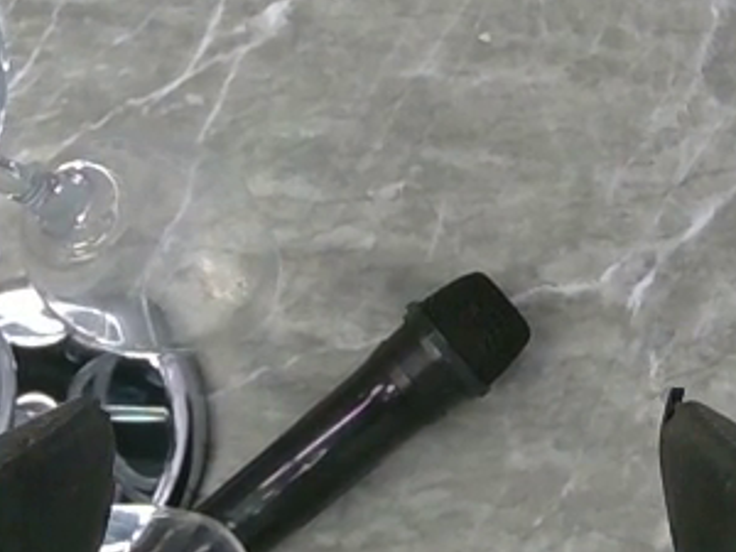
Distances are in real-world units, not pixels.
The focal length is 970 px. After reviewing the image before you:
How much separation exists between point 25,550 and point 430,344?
278 millimetres

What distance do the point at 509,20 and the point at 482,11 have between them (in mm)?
14

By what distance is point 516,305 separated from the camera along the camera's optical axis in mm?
432

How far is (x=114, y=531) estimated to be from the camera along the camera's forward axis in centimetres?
41.3

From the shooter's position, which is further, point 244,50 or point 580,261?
point 244,50

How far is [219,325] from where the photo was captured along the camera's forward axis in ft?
1.485

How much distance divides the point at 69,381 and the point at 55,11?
185 mm

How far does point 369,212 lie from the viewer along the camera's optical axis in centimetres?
44.9

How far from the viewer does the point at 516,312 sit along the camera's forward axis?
1.301ft

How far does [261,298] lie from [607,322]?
158 mm

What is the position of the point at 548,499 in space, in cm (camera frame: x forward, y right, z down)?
(41.8, 7.9, 9.8)

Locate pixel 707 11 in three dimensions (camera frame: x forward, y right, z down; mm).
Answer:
(437, 156, -122)

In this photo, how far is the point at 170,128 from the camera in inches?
18.52

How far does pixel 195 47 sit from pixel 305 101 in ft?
0.204

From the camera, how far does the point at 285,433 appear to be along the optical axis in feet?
1.361

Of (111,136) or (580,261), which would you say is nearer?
(580,261)

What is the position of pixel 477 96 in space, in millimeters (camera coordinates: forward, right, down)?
(449, 51, -83)

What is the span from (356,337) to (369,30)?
5.74 inches

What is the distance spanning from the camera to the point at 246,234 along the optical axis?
17.98 inches

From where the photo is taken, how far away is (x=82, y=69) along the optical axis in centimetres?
48.2
